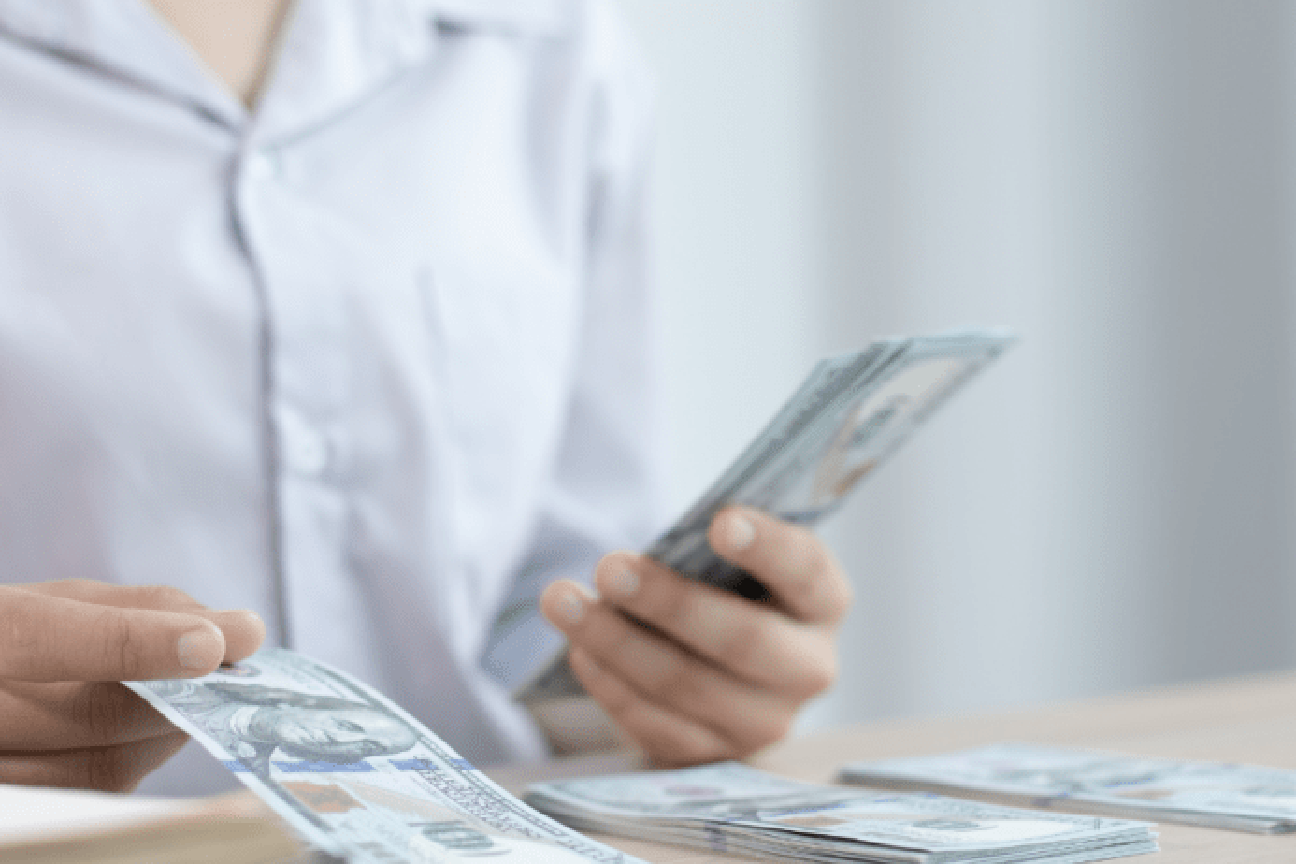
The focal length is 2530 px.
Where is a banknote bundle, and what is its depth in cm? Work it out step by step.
Position in the image: (836, 821)
Edge pixels: (528, 792), (1152, 849)
Apparent size = sqrt((1152 - 528)^2 + (849 - 792)^2) = 627 px
Physical size: about 14.5 cm
Depth = focal length * physical size / apparent size = 2530 * 14.5 / 627 = 58.5 cm
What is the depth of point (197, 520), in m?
0.852
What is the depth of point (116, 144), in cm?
84.6
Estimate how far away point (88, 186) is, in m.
0.836
